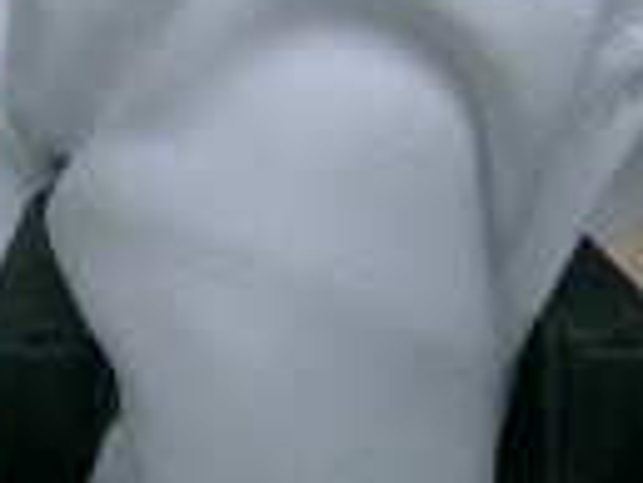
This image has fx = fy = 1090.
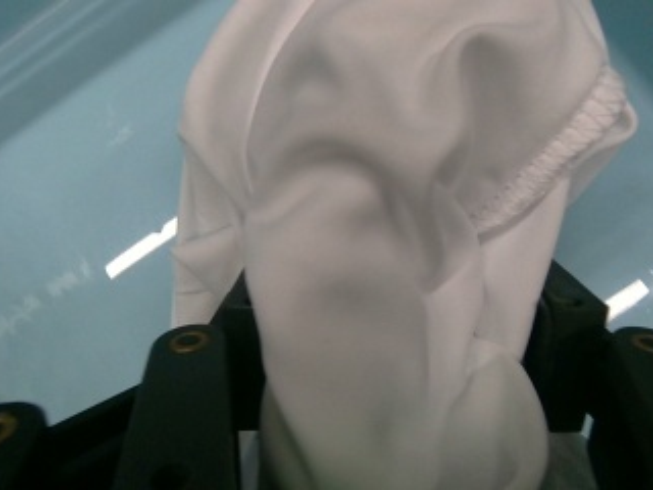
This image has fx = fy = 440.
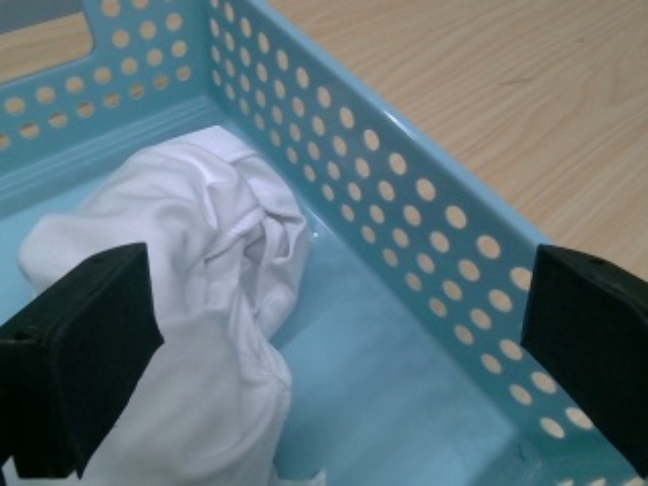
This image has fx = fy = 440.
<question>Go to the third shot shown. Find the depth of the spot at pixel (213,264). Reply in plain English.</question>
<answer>The spot at pixel (213,264) sits 16.7cm from the camera.</answer>
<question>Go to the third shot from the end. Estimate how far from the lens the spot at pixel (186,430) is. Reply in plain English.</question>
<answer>The camera sees the spot at pixel (186,430) at a depth of 7.1cm.</answer>
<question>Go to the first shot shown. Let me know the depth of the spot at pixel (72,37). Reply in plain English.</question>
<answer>The estimated depth of the spot at pixel (72,37) from the camera is 8.9cm.</answer>
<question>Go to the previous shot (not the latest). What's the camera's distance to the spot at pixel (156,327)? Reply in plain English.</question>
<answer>Measured from the camera, the spot at pixel (156,327) is 12.6cm away.</answer>
